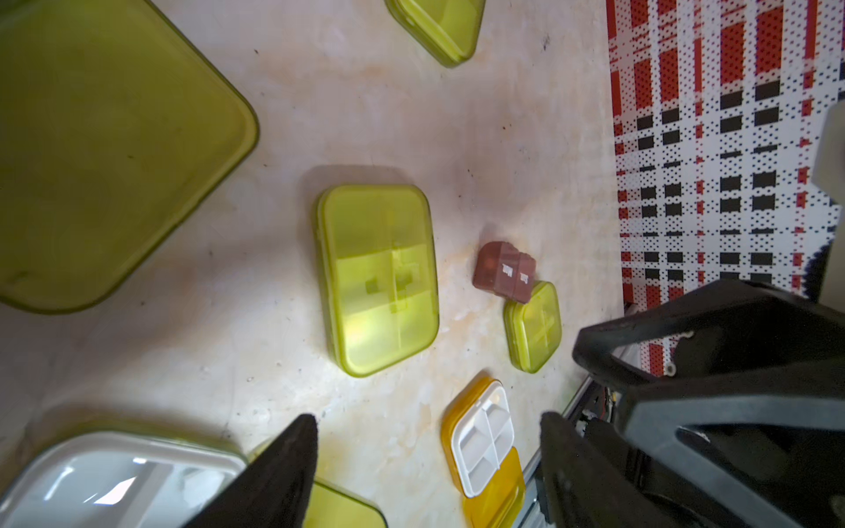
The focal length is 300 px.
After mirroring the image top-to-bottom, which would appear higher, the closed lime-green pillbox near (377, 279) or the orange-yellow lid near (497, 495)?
the orange-yellow lid
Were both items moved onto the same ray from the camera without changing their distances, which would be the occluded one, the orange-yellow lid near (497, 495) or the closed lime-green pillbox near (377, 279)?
the orange-yellow lid
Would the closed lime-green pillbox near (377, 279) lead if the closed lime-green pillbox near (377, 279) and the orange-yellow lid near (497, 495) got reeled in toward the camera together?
yes
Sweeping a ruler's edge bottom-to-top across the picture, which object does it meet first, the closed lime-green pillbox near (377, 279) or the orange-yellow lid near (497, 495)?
the orange-yellow lid
